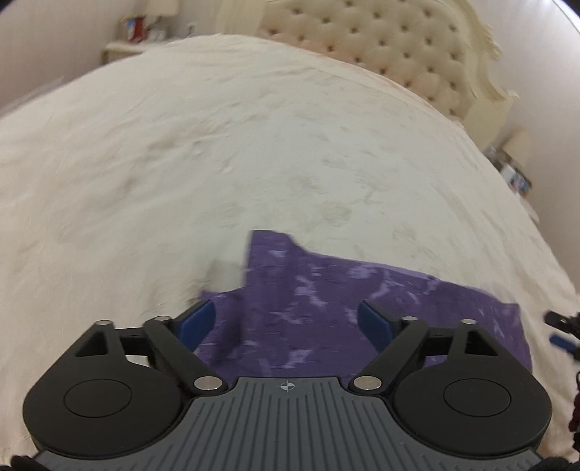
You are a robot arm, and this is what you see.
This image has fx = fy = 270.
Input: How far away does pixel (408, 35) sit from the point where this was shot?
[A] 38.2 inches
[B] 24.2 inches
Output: A
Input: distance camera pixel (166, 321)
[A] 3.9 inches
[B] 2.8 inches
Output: A
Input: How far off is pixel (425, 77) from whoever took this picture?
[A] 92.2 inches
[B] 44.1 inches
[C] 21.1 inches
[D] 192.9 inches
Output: B
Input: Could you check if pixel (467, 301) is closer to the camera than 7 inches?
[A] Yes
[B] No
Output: B
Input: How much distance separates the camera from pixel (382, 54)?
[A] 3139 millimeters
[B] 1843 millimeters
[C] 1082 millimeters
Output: C
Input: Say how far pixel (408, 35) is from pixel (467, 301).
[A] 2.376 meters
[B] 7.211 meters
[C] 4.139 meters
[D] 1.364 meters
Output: D
